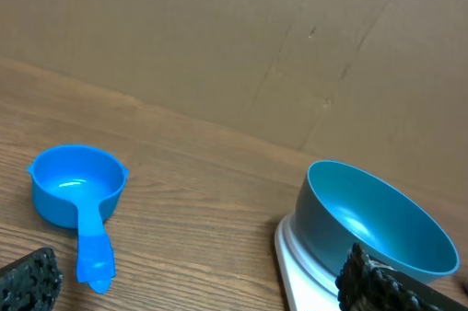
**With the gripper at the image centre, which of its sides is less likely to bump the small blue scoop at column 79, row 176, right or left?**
Right

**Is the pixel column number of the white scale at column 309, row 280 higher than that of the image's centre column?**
Yes

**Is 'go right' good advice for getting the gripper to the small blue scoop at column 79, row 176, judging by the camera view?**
No

